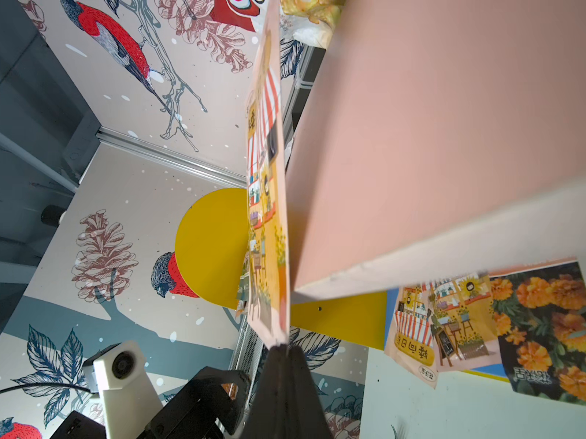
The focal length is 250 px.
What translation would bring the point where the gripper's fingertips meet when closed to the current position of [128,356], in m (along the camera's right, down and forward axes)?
(-0.158, 0.075, 0.139)

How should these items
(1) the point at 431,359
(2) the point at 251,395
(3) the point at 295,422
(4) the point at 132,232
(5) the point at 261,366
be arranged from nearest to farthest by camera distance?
(3) the point at 295,422, (1) the point at 431,359, (2) the point at 251,395, (5) the point at 261,366, (4) the point at 132,232

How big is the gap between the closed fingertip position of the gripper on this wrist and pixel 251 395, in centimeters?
41.6

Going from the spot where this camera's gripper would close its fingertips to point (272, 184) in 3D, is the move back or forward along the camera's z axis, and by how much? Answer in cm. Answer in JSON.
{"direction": "forward", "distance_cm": 2.4}

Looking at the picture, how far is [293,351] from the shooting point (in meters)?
0.090

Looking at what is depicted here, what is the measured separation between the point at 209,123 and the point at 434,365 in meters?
0.627

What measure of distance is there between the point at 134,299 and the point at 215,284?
43.0 cm

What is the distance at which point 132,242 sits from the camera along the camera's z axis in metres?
0.701

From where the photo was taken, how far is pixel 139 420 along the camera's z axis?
230mm

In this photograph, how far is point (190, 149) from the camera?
28.53 inches

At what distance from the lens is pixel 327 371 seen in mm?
751

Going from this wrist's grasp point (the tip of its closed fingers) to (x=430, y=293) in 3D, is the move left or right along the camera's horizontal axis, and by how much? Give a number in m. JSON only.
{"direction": "right", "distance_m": 0.201}

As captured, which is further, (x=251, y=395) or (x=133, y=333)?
(x=133, y=333)

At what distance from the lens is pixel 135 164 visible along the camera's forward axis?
746 mm

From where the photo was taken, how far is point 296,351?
91 mm

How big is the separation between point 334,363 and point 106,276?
70.1cm

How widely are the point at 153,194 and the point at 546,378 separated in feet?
2.803

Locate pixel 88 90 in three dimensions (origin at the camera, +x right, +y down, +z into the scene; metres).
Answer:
(-0.508, -0.300, 0.587)

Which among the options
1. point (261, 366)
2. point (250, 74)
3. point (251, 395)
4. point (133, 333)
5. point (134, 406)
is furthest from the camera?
point (133, 333)

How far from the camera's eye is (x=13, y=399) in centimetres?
55.7

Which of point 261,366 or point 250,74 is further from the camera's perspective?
point 261,366

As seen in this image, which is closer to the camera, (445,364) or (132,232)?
(445,364)

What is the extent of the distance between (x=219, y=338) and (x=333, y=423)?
39.8 centimetres

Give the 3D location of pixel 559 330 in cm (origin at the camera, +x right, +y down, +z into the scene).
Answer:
(22.9, 8.9, 22.3)

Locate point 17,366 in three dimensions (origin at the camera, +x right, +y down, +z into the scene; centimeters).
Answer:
(-66.9, 33.2, 57.4)

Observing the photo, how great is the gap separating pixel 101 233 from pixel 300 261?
81.0 cm

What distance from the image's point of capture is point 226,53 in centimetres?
43.2
